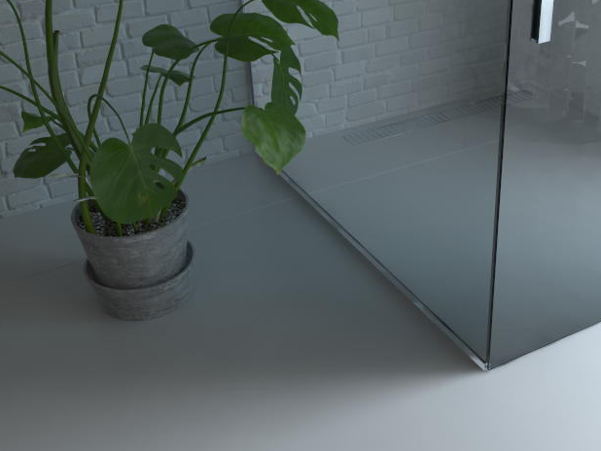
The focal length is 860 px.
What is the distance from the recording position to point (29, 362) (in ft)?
7.30

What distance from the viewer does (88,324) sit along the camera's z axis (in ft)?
7.68

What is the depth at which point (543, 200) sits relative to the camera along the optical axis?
188 centimetres

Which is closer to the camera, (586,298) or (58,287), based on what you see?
(586,298)

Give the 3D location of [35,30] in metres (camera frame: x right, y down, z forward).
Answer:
(-0.80, -0.59, 2.62)

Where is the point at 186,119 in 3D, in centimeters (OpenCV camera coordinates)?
(-39, -37, 298)

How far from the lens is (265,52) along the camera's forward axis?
211cm

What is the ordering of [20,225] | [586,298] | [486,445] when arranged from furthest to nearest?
[20,225] → [586,298] → [486,445]

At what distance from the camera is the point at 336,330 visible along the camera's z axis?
225cm

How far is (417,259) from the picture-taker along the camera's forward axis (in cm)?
224

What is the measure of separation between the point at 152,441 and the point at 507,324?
86cm

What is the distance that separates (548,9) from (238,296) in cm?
119

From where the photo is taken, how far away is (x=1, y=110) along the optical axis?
269cm

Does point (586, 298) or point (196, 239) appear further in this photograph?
point (196, 239)

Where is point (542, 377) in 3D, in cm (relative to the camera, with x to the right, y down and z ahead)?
(58, 36, 204)

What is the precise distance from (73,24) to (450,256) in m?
1.40

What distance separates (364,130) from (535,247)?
1.98 ft

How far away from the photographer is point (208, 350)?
2.22 meters

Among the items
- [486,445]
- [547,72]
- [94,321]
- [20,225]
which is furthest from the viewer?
[20,225]

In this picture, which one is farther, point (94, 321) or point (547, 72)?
point (94, 321)

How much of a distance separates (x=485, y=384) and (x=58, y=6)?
5.49 feet

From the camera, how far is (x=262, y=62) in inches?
113

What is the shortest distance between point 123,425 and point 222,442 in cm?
24
